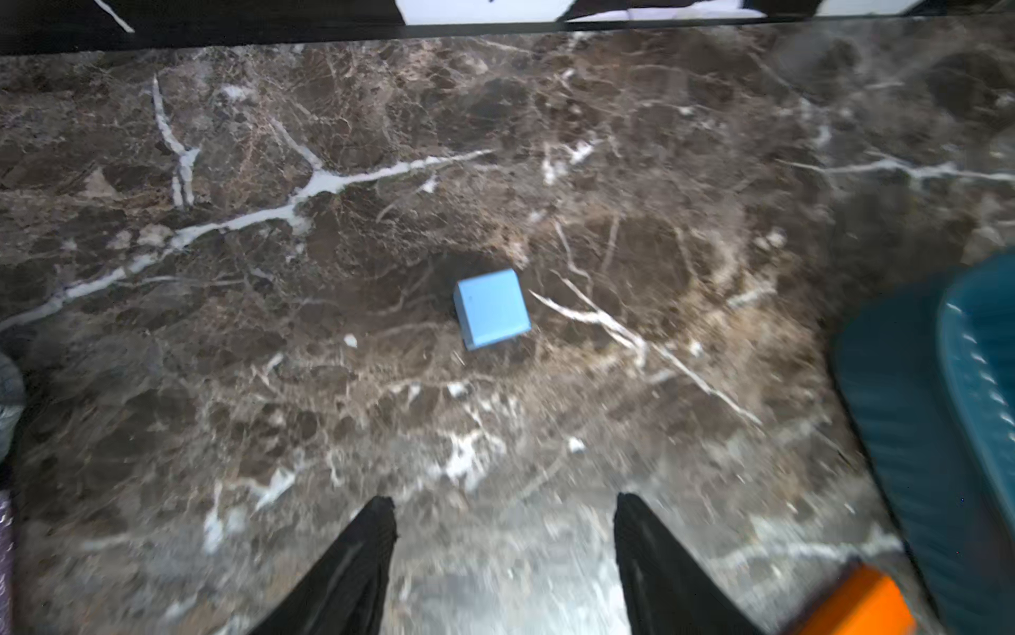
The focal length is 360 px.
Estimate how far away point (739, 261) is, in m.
0.250
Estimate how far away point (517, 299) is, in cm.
18.1
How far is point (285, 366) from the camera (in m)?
0.180
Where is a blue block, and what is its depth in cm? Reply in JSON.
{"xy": [488, 296], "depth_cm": 17.8}
